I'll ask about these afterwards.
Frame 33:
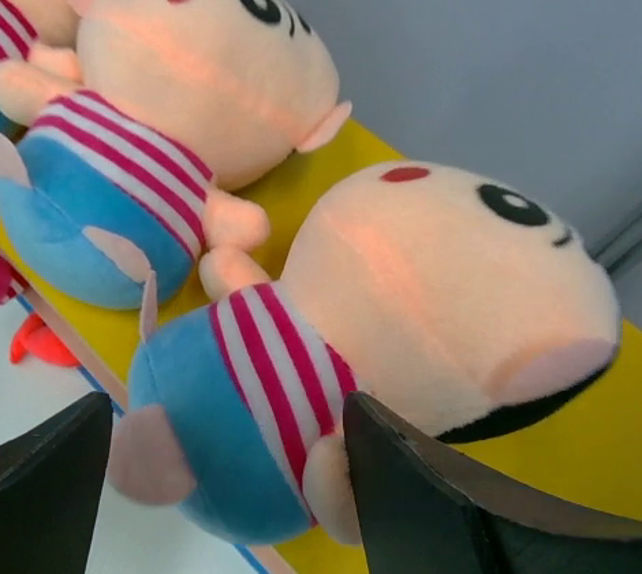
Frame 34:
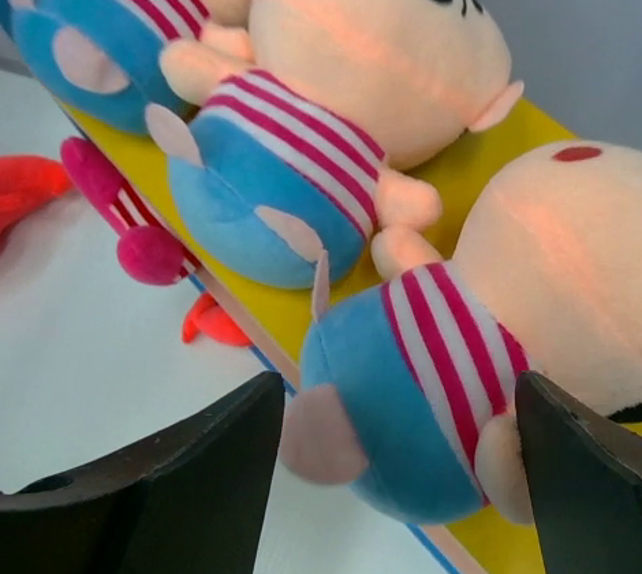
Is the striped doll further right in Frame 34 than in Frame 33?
yes

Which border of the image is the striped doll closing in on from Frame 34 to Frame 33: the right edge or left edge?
left edge

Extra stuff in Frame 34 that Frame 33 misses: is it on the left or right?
left

